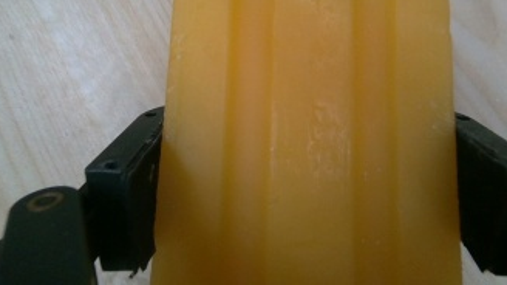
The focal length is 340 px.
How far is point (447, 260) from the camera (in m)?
0.074
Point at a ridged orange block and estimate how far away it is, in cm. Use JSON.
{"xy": [303, 123], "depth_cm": 7.8}
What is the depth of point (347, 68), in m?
0.080
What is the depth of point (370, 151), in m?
0.077
